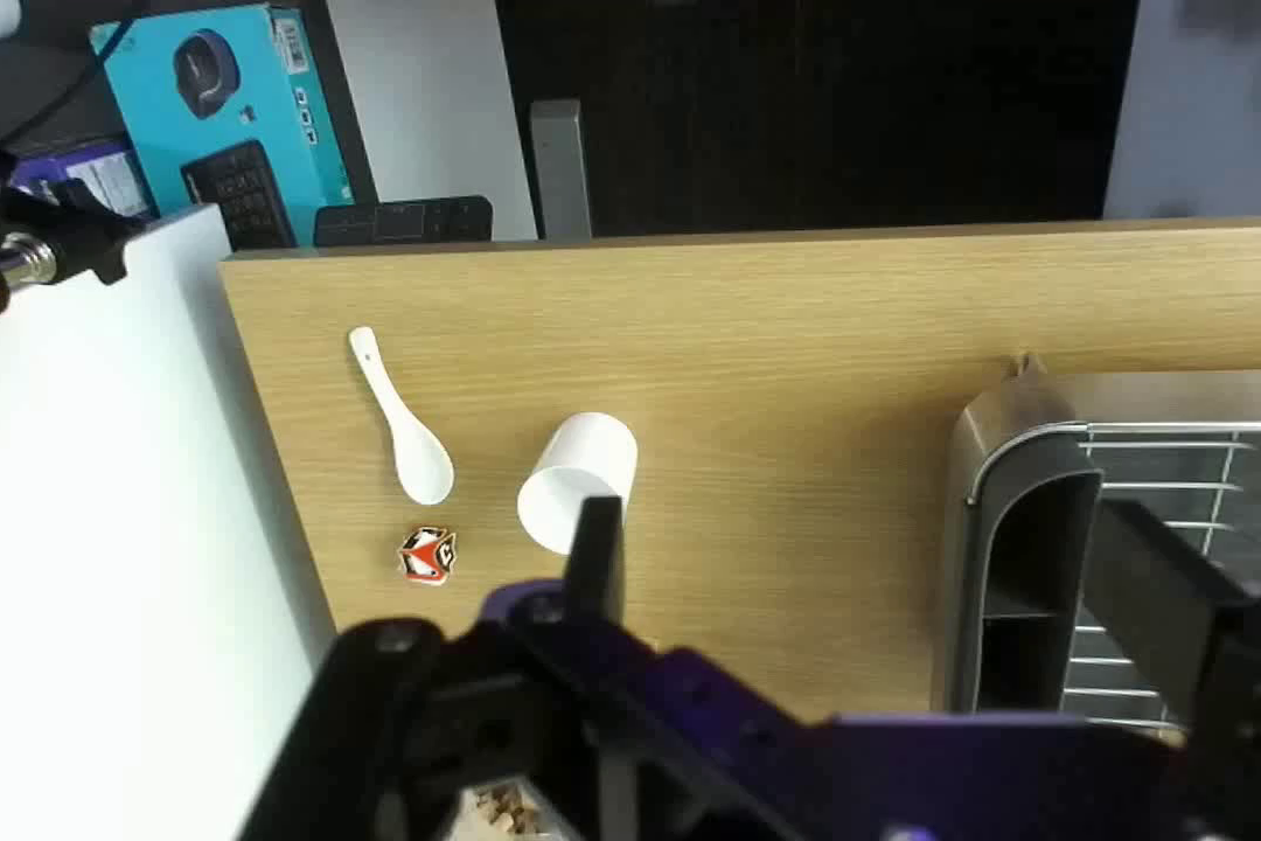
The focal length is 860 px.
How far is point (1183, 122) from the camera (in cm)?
104.1
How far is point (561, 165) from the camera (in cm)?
128.1
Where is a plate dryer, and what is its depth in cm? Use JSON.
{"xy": [1023, 398], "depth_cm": 50.6}
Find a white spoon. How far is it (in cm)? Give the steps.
Location: (404, 425)
Endpoints: (354, 328), (441, 503)
Apparent size = sqrt((441 - 354)**2 + (503 - 328)**2) = 195 px
True size ~ 14.7 cm
Distance = focal length * true size / apparent size = 860 * 14.7 / 195 = 64.8 cm
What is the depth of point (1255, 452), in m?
0.55
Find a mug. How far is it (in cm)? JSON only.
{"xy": [603, 449], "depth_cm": 58.6}
